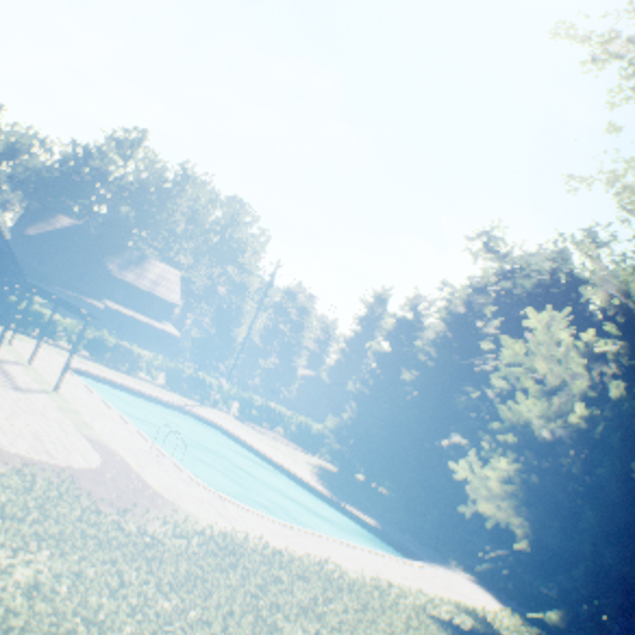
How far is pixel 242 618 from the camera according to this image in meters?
11.8

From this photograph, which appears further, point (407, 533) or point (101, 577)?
point (407, 533)

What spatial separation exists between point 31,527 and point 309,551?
9347mm

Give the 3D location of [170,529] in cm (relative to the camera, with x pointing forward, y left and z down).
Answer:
(1492, 323, 453)

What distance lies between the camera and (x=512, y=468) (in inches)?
841

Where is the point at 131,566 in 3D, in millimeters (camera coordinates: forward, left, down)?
(11620, 3177, 4164)

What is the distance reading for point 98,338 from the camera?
146 ft

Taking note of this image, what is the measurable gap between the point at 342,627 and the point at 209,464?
26.3 meters

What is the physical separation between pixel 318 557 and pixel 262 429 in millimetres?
30834

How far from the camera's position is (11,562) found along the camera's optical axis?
9.48 m

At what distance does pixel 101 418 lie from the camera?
2426cm

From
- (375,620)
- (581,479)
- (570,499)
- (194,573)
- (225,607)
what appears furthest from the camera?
(581,479)

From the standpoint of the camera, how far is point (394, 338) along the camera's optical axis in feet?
143

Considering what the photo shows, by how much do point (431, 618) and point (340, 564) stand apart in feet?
8.74

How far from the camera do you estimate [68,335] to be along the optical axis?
43222mm

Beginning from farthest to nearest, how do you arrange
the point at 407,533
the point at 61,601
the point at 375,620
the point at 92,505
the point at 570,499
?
the point at 407,533 > the point at 570,499 > the point at 375,620 > the point at 92,505 > the point at 61,601

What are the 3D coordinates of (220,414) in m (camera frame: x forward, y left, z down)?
(46.65, 6.74, 6.44)

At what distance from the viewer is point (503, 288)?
189 ft

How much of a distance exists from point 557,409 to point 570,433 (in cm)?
144

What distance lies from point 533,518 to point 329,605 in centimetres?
619

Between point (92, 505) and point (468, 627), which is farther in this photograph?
point (468, 627)

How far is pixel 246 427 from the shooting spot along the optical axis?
45.8m
